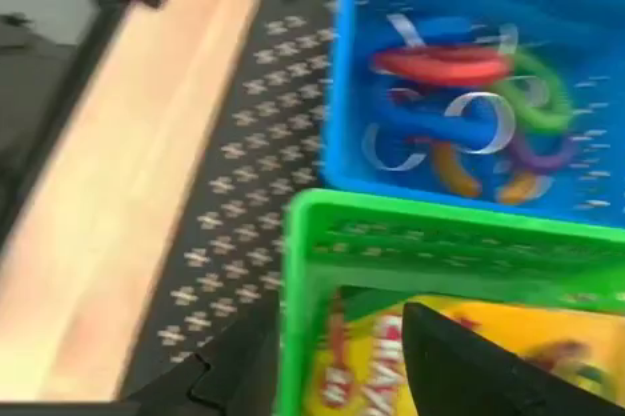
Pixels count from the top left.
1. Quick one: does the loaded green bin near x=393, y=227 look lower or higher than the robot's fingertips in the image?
higher
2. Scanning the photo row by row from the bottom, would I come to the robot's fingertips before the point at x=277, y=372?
no
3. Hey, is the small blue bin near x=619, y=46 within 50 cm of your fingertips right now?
yes
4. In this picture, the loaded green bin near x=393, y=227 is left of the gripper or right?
right
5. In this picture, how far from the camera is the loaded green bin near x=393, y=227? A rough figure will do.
14 cm
